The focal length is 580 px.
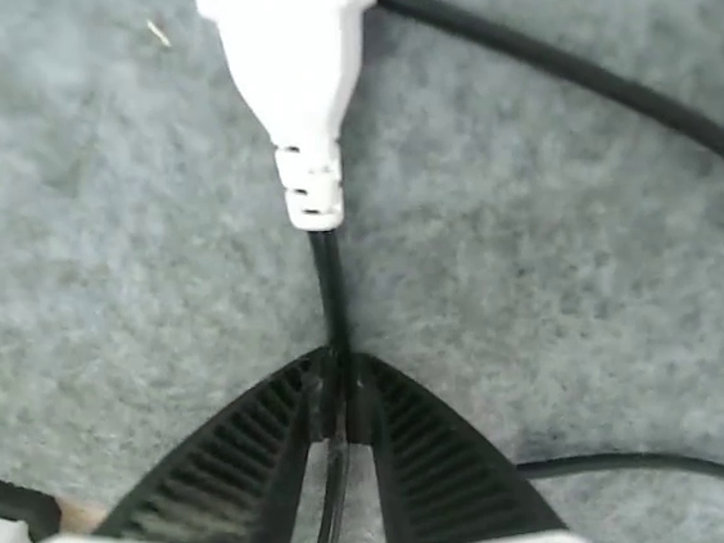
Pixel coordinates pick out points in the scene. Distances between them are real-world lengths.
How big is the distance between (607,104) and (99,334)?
0.394ft

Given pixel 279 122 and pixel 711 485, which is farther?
pixel 711 485

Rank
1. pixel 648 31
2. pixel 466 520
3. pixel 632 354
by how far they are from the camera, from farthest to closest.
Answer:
1. pixel 632 354
2. pixel 648 31
3. pixel 466 520

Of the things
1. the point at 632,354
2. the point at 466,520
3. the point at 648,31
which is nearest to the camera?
the point at 466,520

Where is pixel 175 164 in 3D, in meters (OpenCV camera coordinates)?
(-0.038, -0.022, 0.119)

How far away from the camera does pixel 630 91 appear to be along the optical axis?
108 mm

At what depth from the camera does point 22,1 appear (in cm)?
10.6

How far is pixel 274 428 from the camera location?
103mm

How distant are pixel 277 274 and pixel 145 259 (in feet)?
0.095

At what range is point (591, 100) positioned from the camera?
0.110 m

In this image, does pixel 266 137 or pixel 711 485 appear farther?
pixel 711 485

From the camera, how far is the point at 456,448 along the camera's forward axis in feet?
0.324

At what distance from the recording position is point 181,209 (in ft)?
0.404

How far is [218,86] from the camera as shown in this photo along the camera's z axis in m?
0.112

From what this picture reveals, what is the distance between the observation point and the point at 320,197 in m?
0.112

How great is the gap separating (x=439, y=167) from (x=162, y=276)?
0.065 m

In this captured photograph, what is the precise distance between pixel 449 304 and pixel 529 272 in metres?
0.019

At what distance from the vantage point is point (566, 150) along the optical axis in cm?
11.4

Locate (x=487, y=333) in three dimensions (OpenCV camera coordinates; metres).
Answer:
(0.029, 0.014, 0.133)

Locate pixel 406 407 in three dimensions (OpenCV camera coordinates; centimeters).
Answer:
(0.8, 2.6, 11.0)

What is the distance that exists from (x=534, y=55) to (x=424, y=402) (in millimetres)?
67

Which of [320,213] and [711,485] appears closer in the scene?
[320,213]
